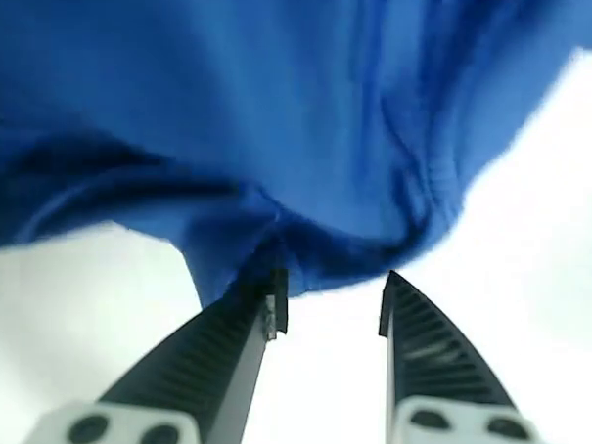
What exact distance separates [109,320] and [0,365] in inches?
2.46

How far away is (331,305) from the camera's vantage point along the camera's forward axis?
0.549 feet

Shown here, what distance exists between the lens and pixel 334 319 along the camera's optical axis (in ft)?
0.559

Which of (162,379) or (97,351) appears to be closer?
(162,379)

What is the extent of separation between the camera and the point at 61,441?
2.70 inches

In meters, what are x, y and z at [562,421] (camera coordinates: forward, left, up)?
(0.185, -0.114, -0.086)

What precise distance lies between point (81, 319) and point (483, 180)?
16.0 cm

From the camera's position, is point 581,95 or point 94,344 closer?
point 581,95

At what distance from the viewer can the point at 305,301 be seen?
167 millimetres

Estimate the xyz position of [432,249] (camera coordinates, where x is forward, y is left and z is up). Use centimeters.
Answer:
(15.1, -4.7, -1.0)

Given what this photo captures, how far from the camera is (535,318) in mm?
161

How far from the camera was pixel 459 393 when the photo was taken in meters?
0.082

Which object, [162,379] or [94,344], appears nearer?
[162,379]

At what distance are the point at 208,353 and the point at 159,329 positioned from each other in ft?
0.307

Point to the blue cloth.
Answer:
[282,135]

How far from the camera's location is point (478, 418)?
0.242 feet

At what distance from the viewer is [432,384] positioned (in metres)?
0.084

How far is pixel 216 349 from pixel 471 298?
10.3 centimetres
